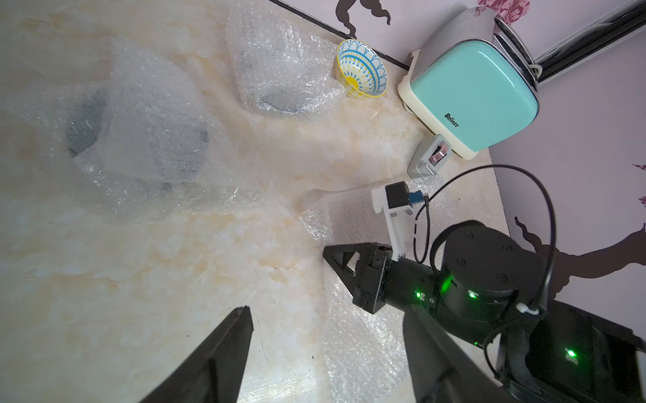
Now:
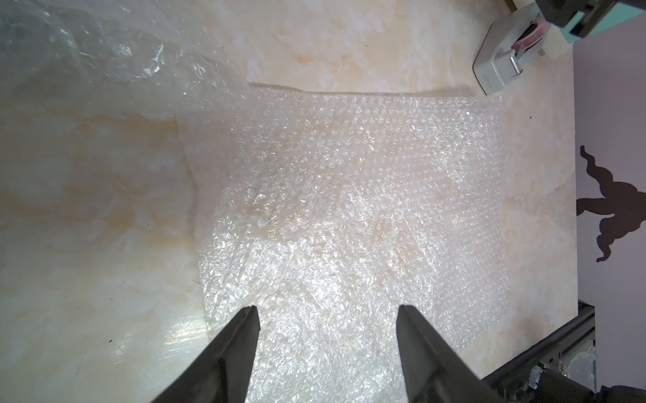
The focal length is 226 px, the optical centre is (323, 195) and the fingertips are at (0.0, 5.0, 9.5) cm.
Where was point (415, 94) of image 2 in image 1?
[367, 190]
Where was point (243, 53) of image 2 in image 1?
[266, 177]
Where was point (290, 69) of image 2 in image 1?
[290, 183]
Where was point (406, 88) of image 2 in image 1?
[360, 187]
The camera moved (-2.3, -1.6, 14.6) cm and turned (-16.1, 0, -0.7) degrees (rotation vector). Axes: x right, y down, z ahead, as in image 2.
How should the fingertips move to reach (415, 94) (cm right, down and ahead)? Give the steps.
In image 1: (367, 190)
Lens distortion: small
Corrected for the turn = (367, 190) rotated by (16.1, 0, 0.7) degrees = (370, 125)
Disparity in x = 370 - 415 = -45 px
Pixels from centre = 370 - 323 = 47 px
Depth = (focal length * move right - pixels from centre * move ahead) / disparity = (226 * (-2.3) - 47 * 14.6) / (-45) = (-519.8 - 686.2) / (-45) = -1206 / (-45) = 26.8 cm
Right of the camera: about 10.9 cm
Down from the camera: about -11.3 cm
From the fingertips = (right, down, depth) - fingertips = (10.9, -11.3, 26.8) - (0.0, 5.0, 9.5) = (10.9, -16.3, 17.3) cm
Between the fingers? no
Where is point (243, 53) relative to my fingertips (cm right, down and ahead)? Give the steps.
In image 1: (266, 177)
Lens distortion: small, but non-square pixels can throw off triangulation
Depth: about 17.6 cm
Right of the camera: about -6.3 cm
Down from the camera: about -10.4 cm
From the fingertips = (right, down, depth) - fingertips = (-6.3, -10.4, 17.6) - (0.0, 5.0, 9.5) = (-6.3, -15.4, 8.1) cm
Between the fingers? no
